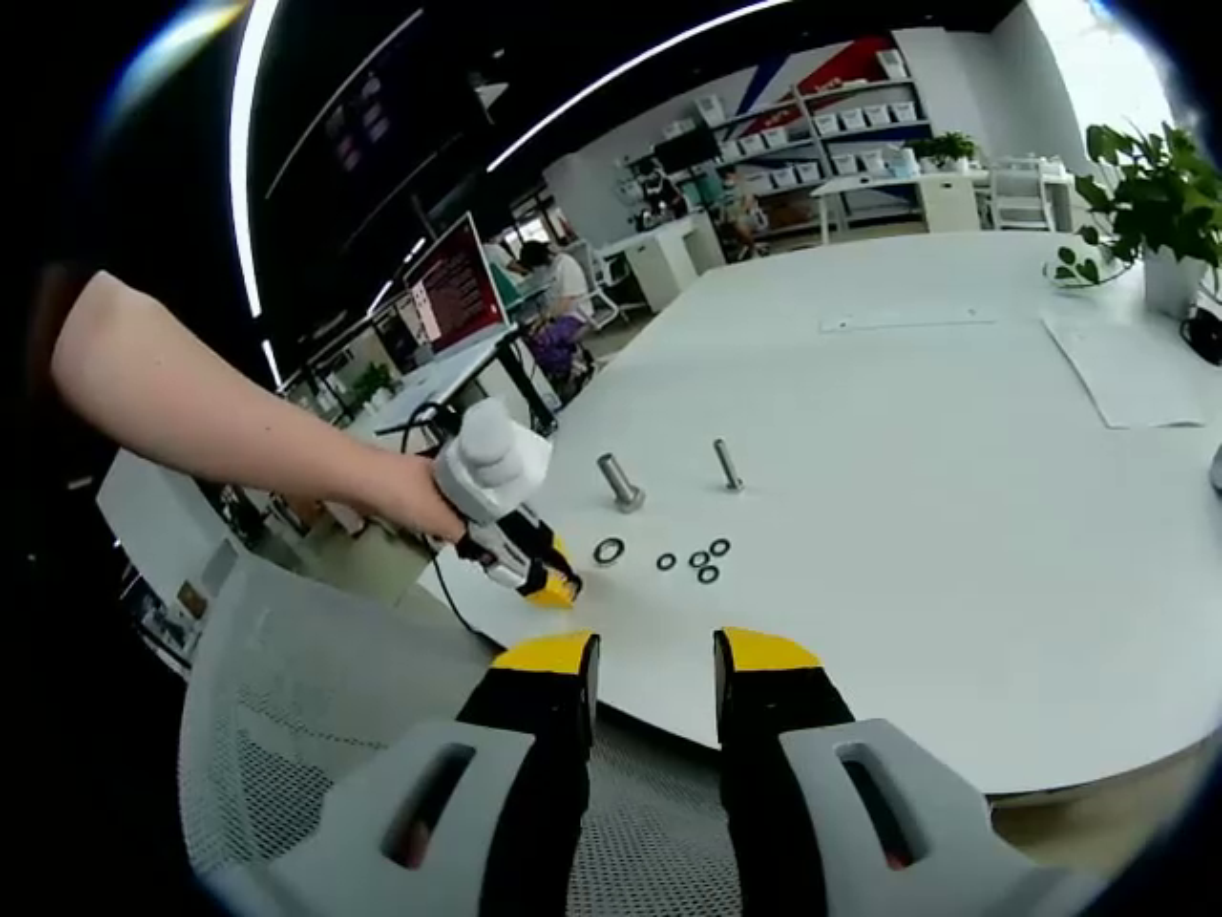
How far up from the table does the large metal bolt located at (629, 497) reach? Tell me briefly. It stands 2.3 inches high.
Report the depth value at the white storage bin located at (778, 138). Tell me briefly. Estimated at 169.2 inches.
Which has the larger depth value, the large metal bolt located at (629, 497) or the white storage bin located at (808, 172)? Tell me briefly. The white storage bin sits farther back.
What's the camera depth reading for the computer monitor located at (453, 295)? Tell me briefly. It's about 29.5 inches away.
